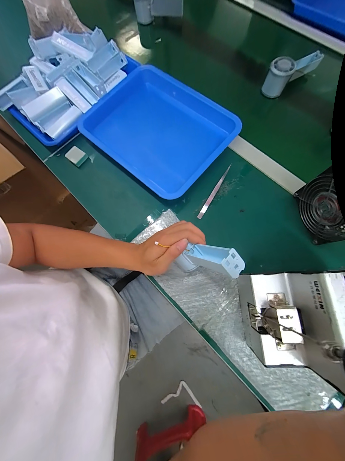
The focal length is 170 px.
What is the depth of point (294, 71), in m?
0.394
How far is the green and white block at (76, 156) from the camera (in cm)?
41.3
